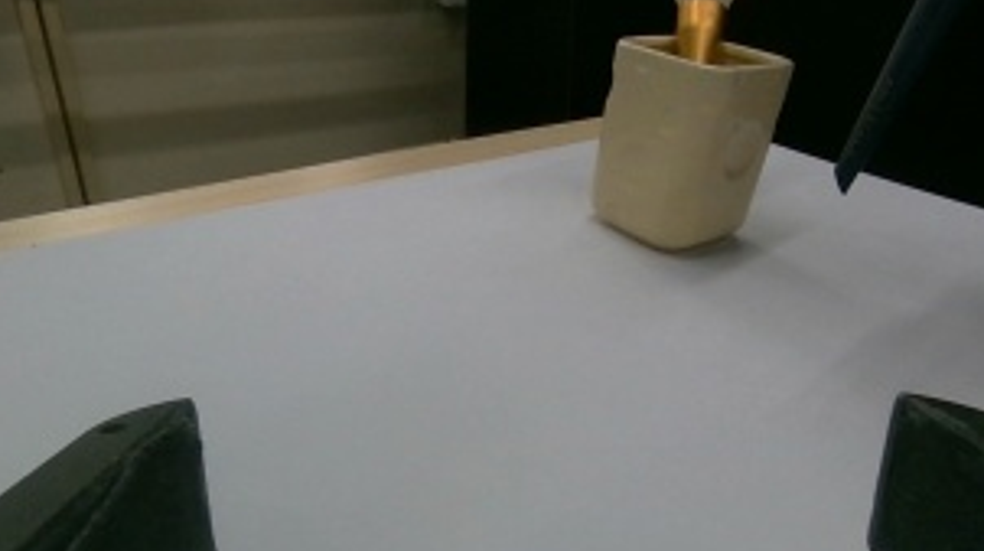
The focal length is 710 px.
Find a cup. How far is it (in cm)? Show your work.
Pixel: (689, 141)
Edges: (667, 250), (701, 68)
Span in the image = sqrt((701 - 667)^2 + (250 - 68)^2) = 185 px
Physical span: about 10.2 cm
Distance = focal length * physical span / span in the image = 710 * 10.2 / 185 = 39.1 cm
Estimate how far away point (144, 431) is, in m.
0.078
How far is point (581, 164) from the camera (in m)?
0.556
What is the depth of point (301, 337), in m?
0.322
